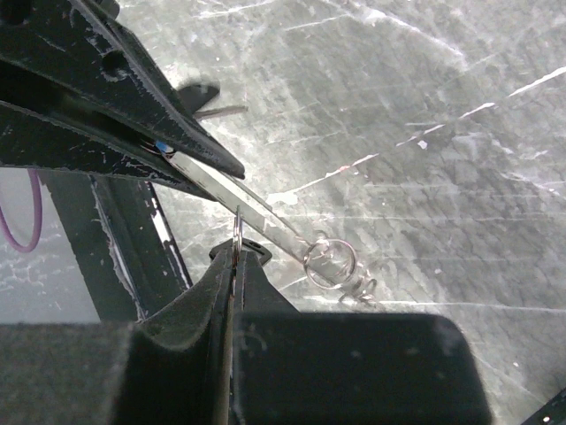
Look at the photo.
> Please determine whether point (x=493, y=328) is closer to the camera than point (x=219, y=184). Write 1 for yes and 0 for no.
0
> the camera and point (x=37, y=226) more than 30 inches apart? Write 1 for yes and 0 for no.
0
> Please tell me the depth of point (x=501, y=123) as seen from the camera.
about 12.9 inches
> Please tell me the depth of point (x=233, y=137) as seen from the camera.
about 14.7 inches
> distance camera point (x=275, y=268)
about 14.7 inches
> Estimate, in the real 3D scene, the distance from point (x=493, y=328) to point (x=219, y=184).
about 11.5 inches
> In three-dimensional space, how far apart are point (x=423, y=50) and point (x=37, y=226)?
about 17.4 inches
